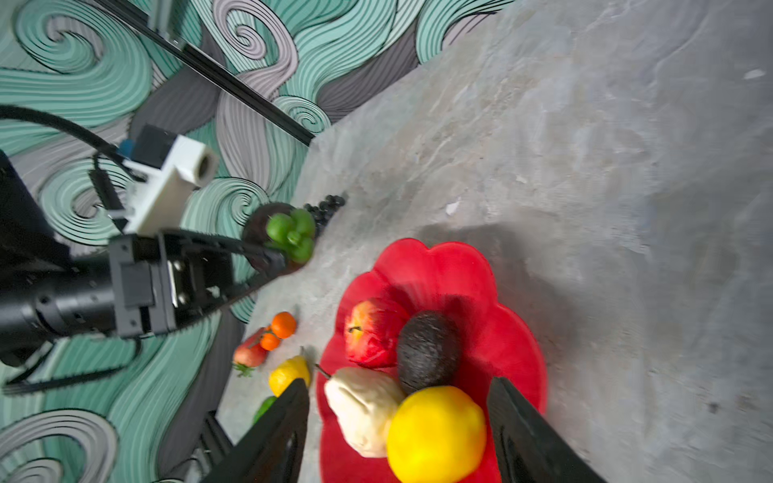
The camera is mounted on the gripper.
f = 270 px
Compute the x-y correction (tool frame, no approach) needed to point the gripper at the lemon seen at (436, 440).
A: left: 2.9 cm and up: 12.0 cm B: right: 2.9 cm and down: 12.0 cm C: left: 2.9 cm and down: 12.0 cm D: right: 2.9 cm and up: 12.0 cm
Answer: B
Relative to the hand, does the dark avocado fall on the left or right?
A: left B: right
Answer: B
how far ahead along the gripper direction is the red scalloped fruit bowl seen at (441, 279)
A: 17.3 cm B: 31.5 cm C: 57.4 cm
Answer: A
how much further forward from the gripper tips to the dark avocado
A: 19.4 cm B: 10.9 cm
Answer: B
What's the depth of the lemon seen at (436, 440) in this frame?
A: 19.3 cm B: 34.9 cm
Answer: A
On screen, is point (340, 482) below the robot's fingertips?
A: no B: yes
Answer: B
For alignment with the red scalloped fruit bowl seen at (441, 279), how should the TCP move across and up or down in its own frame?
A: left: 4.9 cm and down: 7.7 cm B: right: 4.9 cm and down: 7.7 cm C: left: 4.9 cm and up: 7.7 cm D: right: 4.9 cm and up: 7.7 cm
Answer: B
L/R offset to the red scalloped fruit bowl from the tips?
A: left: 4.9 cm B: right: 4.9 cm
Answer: B
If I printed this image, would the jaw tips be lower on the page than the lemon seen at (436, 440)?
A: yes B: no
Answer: B
